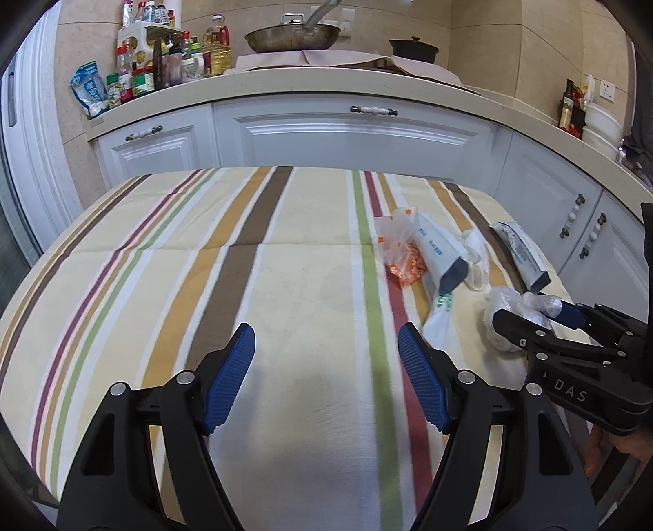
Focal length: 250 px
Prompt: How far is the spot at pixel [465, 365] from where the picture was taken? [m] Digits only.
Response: 0.148

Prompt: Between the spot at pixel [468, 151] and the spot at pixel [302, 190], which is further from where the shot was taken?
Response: spot at pixel [468, 151]

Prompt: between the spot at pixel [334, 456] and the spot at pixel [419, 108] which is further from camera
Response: spot at pixel [419, 108]

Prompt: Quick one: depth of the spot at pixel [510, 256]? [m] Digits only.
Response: 0.243

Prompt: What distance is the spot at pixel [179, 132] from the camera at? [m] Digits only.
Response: 0.487

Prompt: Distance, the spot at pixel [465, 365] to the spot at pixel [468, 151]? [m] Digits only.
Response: 0.698

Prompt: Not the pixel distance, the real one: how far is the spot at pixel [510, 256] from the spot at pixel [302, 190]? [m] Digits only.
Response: 0.283

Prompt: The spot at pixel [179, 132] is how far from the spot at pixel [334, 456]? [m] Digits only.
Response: 0.686

